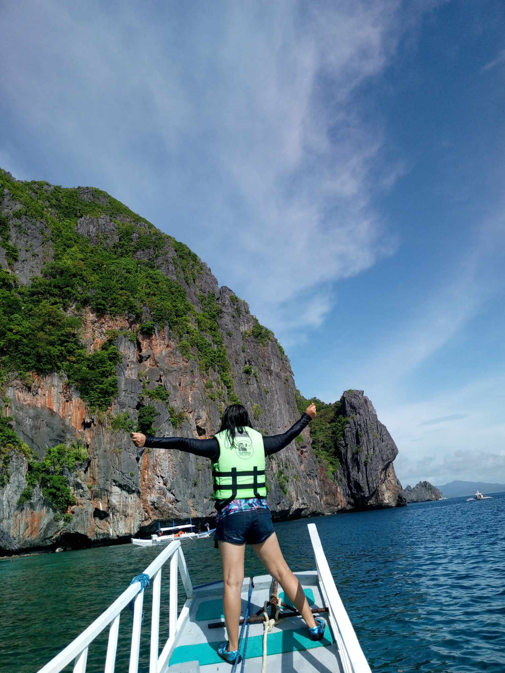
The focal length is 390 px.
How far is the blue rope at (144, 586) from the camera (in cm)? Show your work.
Edge pixels: (141, 573), (133, 618)
Actual span ≈ 34.7 cm
Span in pixels = √((141 - 133)² + (618 - 573)²) = 46 px
Distance = focal length × actual span / span in pixels = 390 × 34.7 / 46 = 294.2 cm
